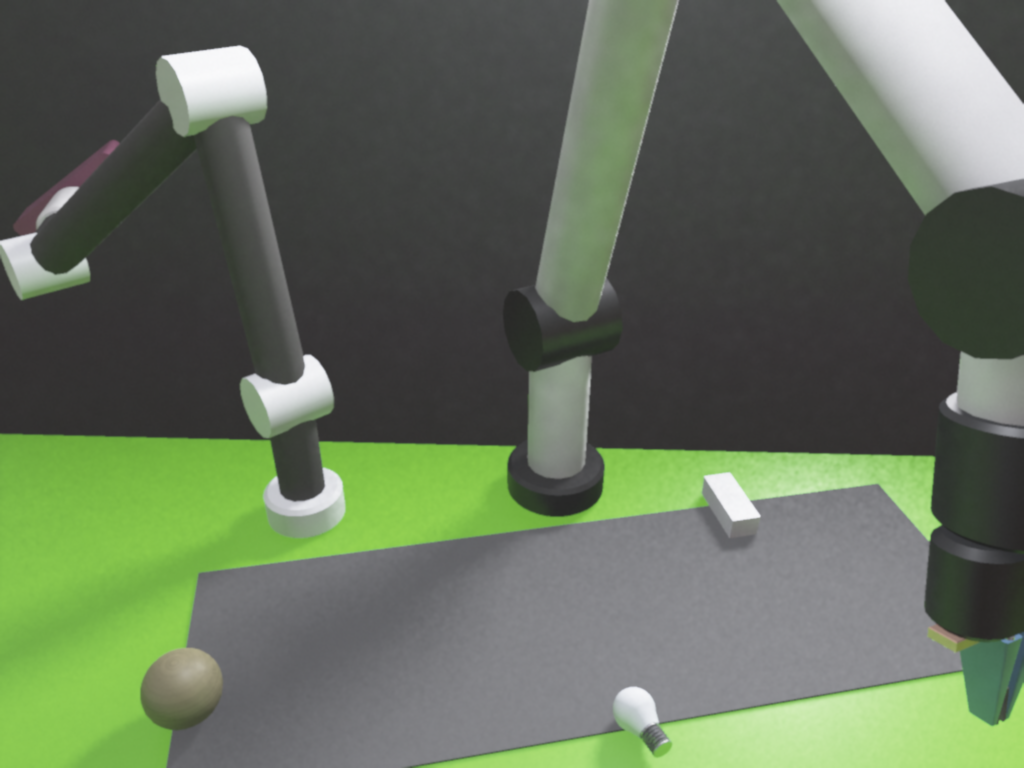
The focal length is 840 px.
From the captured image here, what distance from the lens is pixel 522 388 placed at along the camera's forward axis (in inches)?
47.14

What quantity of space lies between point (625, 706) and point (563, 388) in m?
0.278

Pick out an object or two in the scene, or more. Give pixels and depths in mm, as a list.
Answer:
- ball [181, 689]: 587 mm
- block [730, 505]: 796 mm

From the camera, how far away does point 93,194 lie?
70.4 centimetres

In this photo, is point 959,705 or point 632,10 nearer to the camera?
point 632,10

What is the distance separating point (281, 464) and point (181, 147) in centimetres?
28.4

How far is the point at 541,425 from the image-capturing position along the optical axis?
2.577 ft

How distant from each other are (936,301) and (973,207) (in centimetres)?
4.6

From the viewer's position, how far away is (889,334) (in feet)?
3.705

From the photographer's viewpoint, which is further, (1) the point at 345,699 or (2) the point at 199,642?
(2) the point at 199,642

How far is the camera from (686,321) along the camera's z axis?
113.0 centimetres

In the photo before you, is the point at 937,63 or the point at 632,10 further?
the point at 632,10

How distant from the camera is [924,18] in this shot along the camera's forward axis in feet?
1.230

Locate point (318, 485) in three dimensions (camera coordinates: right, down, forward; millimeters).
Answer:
(-182, 95, 785)

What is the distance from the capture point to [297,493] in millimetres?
777

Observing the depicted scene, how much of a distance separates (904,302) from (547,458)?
598 mm

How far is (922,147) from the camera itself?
0.374 m

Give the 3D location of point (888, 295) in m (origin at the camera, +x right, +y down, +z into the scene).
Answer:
(0.495, -0.116, 1.098)
